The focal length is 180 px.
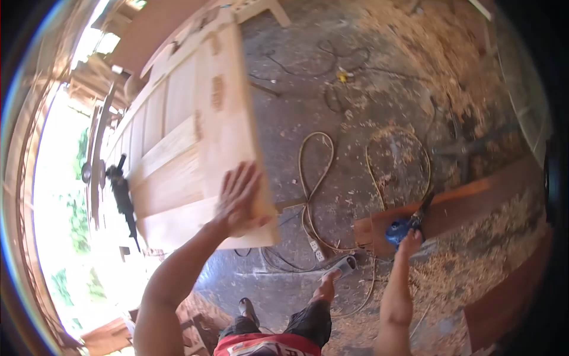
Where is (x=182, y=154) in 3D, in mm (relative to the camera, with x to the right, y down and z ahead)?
(-303, -82, 503)

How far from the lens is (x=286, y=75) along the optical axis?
1.349 m

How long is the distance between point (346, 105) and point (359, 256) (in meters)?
1.035

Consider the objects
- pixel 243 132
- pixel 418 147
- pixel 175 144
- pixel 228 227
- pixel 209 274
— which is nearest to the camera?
pixel 228 227

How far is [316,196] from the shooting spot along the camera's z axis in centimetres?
120.7

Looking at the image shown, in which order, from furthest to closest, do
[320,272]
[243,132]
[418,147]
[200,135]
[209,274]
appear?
1. [209,274]
2. [320,272]
3. [418,147]
4. [200,135]
5. [243,132]

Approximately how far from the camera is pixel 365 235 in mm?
916

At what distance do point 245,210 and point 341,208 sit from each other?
0.899 m

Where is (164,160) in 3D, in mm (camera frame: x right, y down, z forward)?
(-409, -71, 547)

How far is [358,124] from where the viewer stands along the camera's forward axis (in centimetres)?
110.5

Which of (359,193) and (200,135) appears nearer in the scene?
(200,135)

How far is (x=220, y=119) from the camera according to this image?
0.440m

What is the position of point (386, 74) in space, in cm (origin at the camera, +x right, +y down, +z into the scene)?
(79.0, -78.7, 100.5)

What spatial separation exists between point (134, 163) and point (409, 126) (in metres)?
1.639

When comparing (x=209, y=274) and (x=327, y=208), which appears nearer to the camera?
(x=327, y=208)

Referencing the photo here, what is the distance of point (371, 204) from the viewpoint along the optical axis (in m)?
1.049

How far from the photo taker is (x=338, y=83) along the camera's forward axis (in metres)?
1.171

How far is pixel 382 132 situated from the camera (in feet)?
3.386

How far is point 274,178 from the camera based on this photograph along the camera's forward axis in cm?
136.1

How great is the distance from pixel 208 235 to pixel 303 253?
1.025 meters

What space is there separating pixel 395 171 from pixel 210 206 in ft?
3.515

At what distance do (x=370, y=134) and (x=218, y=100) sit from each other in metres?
0.994

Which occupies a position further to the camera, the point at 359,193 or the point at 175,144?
the point at 359,193
